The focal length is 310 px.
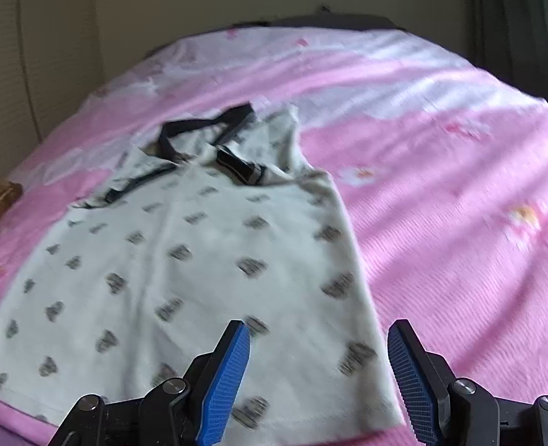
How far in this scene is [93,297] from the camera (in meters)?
0.227

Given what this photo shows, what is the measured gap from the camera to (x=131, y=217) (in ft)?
1.029

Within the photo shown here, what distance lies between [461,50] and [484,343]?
8.759 feet

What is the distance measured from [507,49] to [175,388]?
7.828 ft

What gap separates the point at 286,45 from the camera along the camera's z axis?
0.791m

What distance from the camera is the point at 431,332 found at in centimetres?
15.9

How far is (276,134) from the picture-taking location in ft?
1.399

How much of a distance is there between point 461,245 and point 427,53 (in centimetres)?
82.1

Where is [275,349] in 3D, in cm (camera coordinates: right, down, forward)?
(-0.1, 7.4, 17.3)

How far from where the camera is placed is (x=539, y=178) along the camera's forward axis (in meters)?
0.241

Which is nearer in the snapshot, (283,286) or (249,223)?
(283,286)

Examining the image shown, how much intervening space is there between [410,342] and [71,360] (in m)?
0.244

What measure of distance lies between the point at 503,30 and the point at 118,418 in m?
2.426

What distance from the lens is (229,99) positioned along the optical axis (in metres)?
0.569

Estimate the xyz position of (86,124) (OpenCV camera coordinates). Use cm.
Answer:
(-54.4, -28.4, 73.5)

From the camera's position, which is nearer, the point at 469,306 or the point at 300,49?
the point at 469,306

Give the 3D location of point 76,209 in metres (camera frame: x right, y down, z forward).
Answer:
(-0.262, -0.021, 0.347)

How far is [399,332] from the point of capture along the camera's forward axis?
9.7 cm

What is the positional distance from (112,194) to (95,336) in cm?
22.1

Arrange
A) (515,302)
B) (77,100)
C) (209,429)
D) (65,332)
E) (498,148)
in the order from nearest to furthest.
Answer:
(209,429), (515,302), (65,332), (498,148), (77,100)

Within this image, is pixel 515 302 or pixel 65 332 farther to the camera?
pixel 65 332

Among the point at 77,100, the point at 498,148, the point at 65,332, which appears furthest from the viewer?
the point at 77,100

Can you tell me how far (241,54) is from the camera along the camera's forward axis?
31.70 inches
